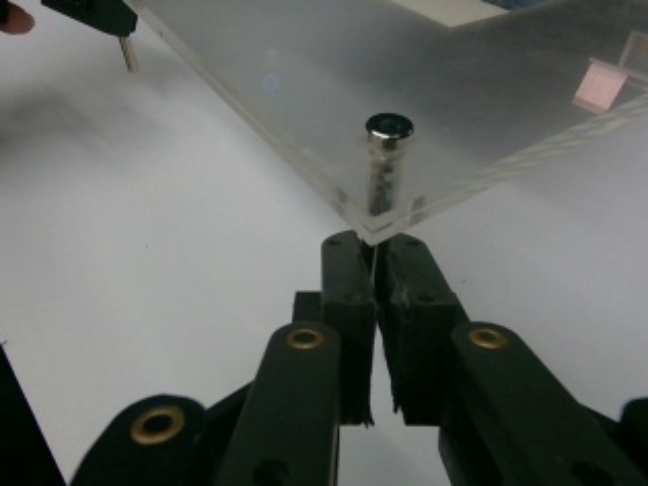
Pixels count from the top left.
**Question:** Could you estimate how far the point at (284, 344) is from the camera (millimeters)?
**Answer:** Its depth is about 69 millimeters.

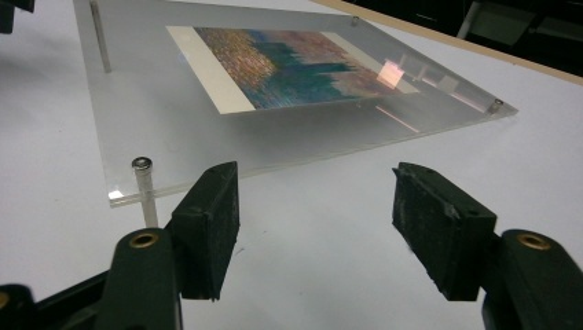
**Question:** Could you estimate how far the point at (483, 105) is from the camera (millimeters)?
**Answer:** Its depth is about 297 millimeters.

